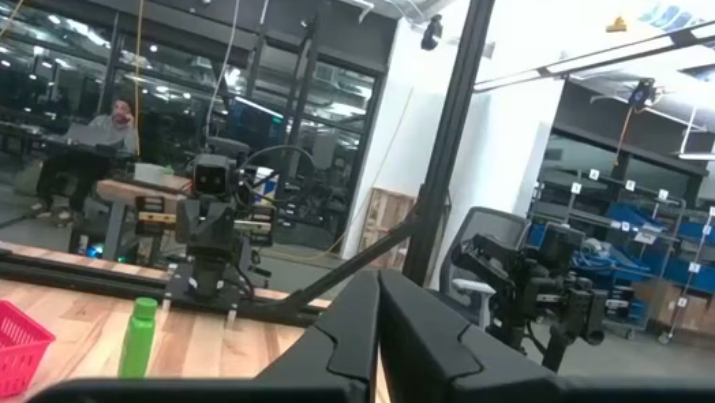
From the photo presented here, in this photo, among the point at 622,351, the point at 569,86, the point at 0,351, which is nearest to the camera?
the point at 0,351

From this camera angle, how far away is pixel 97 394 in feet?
0.11

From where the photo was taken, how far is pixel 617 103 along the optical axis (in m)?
4.27

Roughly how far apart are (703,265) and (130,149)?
511.9 cm

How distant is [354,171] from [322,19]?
229.5 cm

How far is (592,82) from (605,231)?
54.45 inches

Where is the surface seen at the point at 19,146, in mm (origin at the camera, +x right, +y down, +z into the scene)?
(-2669, -432, 3365)

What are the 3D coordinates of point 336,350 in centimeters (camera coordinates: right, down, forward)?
(-0.3, 2.2, 6.5)

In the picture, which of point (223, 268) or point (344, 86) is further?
point (344, 86)

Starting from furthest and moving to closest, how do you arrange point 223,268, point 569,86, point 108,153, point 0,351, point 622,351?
1. point 569,86
2. point 622,351
3. point 108,153
4. point 223,268
5. point 0,351

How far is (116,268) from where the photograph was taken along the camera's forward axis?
82.1 cm

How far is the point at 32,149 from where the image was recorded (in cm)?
338.0

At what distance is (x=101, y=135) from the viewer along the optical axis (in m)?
3.35

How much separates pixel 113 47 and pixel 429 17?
2.71 m

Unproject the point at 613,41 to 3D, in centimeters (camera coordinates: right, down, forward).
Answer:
(169.5, -105.9, 300.3)

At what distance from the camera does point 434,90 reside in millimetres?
4409

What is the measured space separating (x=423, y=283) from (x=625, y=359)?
3.48 metres

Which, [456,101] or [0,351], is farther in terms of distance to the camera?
[456,101]

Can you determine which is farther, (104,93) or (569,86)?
(569,86)

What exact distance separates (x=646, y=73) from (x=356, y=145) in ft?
8.43

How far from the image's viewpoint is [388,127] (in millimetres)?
4342

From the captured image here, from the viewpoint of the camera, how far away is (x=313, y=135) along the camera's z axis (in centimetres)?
419.8

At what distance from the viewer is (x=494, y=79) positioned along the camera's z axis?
380.1 centimetres
